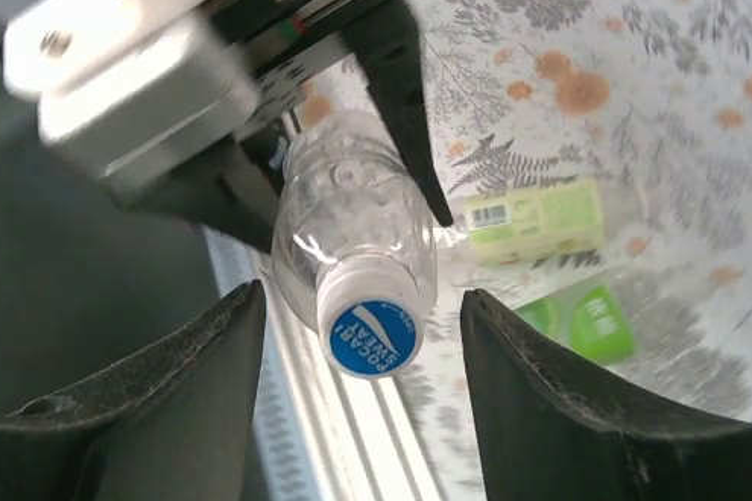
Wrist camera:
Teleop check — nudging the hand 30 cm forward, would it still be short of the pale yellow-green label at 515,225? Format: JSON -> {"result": false}
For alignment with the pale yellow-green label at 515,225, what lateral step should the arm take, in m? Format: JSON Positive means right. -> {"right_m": 0.110}
